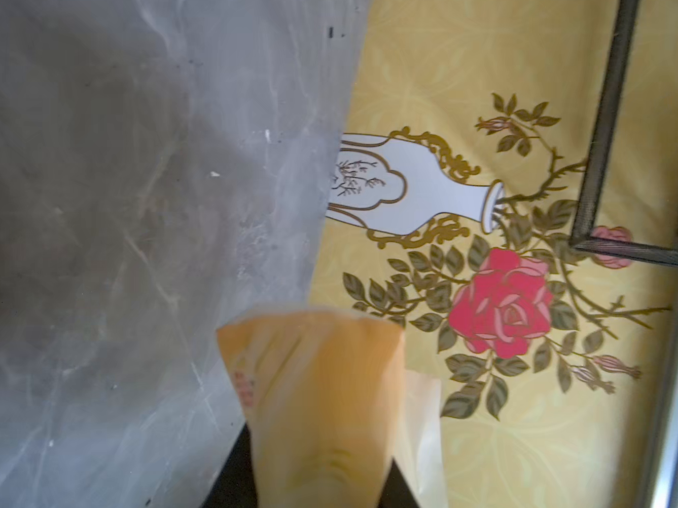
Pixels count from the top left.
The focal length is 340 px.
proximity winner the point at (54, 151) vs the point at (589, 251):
The point at (54, 151).
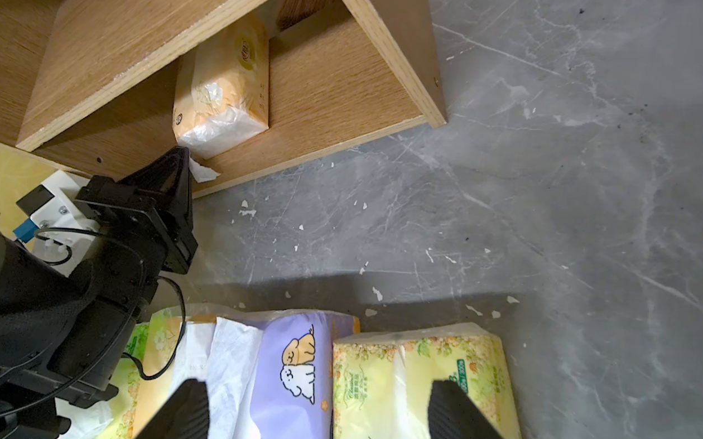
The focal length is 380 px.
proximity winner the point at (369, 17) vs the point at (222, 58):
The point at (369, 17).
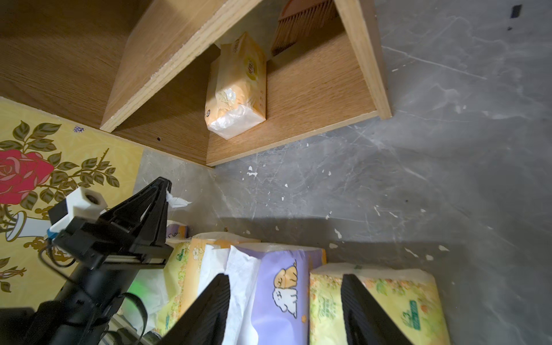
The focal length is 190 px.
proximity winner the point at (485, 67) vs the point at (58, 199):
The point at (485, 67).
